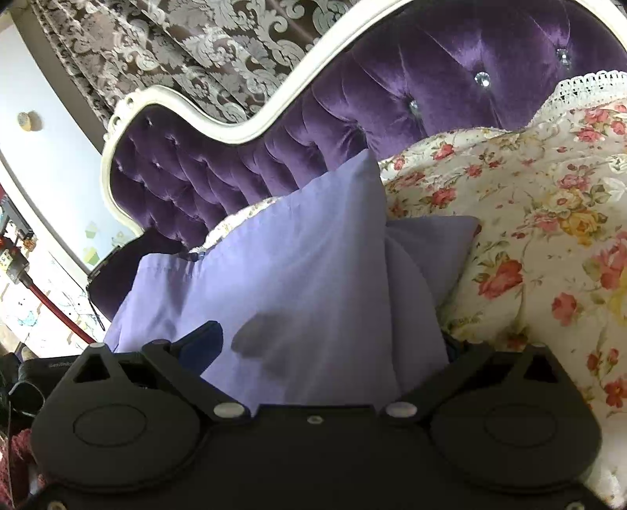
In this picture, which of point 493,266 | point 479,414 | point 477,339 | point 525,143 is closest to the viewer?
point 479,414

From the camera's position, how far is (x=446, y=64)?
0.767 feet

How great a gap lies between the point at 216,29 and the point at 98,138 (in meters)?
0.78

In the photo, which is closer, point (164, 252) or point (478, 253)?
point (478, 253)

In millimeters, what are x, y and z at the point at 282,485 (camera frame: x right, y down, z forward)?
(-6, 38, 37)

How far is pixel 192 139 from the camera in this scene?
2.121 ft

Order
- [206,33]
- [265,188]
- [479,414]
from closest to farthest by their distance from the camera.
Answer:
[479,414] → [206,33] → [265,188]

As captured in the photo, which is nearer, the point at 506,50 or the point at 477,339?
the point at 477,339

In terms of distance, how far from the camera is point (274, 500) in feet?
0.11

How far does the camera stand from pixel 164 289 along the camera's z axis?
0.26 m

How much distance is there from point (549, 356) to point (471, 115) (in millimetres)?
280

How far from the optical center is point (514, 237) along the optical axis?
5.08 inches

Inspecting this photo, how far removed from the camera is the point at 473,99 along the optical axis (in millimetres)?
242

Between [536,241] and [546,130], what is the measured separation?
139 mm

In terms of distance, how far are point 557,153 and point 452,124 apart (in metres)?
0.15

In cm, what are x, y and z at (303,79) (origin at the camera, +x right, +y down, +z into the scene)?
(-2.0, -27.2, 38.5)

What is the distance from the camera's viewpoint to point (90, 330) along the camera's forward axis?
111.0cm

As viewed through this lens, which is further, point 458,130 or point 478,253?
point 458,130

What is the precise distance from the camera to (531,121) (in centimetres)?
20.6

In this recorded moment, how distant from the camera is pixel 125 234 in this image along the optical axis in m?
0.91

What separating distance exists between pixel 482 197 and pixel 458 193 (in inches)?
0.96

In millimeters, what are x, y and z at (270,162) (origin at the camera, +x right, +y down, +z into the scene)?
(-92, -184, 542)

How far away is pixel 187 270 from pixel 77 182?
964 millimetres
